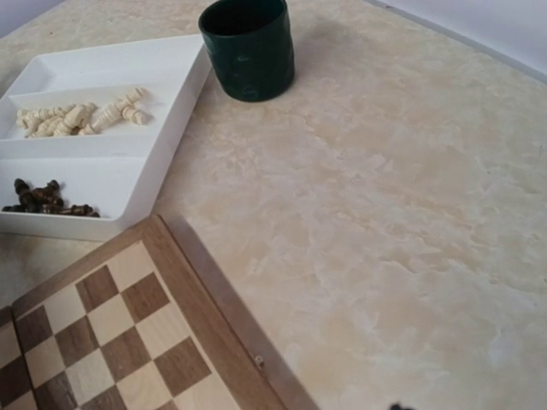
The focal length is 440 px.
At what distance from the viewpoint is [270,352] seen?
289 mm

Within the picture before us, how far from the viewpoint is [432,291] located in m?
0.294

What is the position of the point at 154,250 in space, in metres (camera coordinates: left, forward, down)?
(0.088, 0.327, 0.035)

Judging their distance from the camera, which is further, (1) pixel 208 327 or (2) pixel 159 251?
(2) pixel 159 251

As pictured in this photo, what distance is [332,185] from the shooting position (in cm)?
36.5

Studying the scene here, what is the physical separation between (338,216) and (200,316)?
13.4cm

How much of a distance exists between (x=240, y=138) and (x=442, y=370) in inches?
10.72

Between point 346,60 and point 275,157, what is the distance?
159 millimetres

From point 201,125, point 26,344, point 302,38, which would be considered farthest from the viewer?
point 302,38

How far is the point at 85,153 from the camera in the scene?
1.436ft

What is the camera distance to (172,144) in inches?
16.26

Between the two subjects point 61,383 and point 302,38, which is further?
point 302,38

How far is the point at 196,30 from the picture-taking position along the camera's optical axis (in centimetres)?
56.9

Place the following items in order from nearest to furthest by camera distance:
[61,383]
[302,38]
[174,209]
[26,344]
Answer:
[61,383] < [26,344] < [174,209] < [302,38]

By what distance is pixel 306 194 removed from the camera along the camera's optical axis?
36.5cm

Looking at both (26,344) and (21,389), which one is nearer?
(21,389)

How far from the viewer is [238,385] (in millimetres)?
255

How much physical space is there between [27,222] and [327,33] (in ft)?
1.288

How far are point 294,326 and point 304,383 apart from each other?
0.135 feet

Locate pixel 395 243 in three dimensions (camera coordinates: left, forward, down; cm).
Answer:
(-9.5, 32.2, 2.9)

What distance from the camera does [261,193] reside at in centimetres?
37.4

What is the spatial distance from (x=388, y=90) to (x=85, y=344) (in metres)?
0.359

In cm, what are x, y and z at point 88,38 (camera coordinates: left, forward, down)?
(28.3, 62.7, -26.2)
